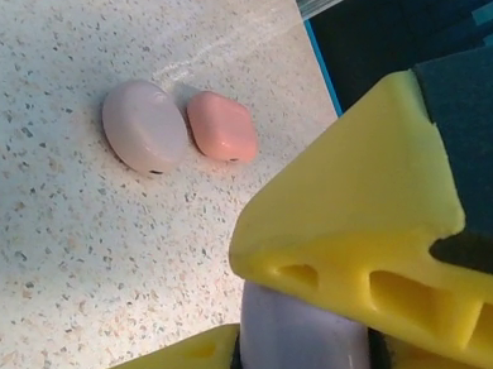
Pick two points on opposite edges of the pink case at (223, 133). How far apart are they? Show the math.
Real span: about 4.4 cm
Edges: (211, 93), (232, 160)
Apparent span = sqrt((232 - 211)^2 + (160 - 93)^2) = 70 px
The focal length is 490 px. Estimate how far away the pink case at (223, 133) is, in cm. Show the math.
Depth = focal length * real span / apparent span = 490 * 4.4 / 70 = 30.8 cm
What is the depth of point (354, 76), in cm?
74.8
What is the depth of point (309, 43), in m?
0.690
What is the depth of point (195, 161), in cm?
30.0
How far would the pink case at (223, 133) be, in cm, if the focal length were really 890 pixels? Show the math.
Depth = focal length * real span / apparent span = 890 * 4.4 / 70 = 55.9 cm
